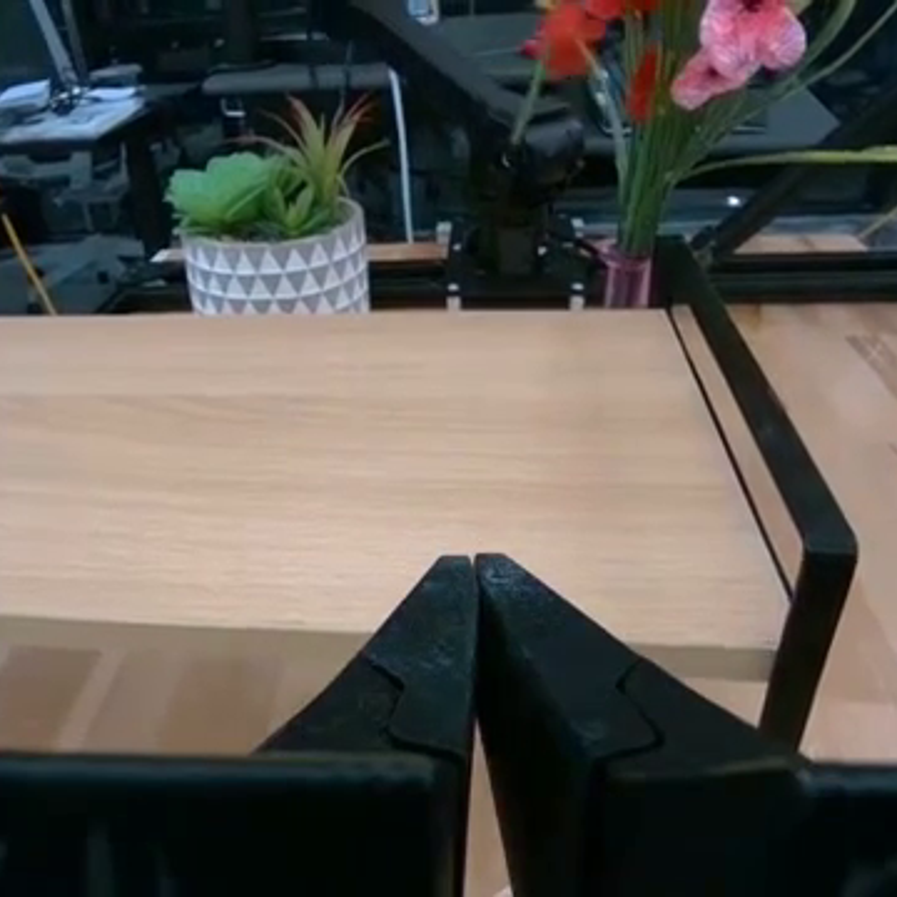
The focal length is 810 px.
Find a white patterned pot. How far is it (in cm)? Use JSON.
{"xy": [297, 275], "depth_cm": 54.3}
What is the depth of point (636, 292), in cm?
41.7
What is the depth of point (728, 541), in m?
0.222
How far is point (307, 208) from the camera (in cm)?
55.2
